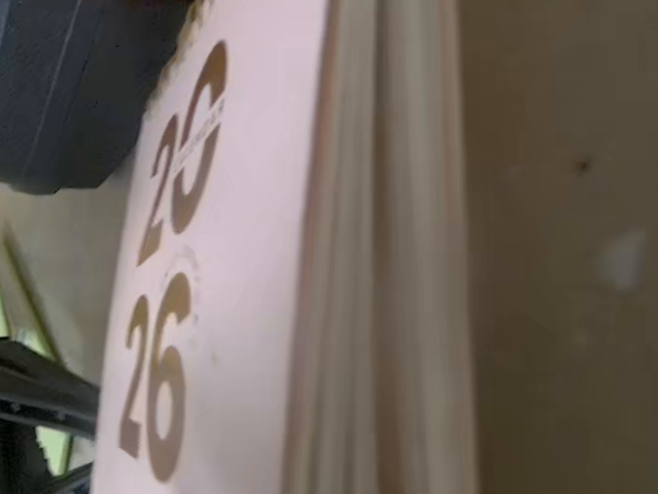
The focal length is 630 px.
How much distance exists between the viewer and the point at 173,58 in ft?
0.674

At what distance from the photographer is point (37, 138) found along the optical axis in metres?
0.217

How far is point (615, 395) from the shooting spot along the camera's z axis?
0.341 ft

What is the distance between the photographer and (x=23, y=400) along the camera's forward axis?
0.194 metres

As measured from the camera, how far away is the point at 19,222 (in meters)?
0.395

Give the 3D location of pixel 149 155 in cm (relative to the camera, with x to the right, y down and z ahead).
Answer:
(-5.5, -2.6, 18.6)

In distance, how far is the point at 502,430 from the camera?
11.6 cm

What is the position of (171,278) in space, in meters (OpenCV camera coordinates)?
(-0.033, 0.006, 0.125)

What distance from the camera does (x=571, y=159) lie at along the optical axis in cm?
11.2

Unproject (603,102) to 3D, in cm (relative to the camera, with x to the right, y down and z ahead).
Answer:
(4.0, -2.0, 10.9)

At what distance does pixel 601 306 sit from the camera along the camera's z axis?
0.349ft

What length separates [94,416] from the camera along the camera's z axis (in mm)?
204
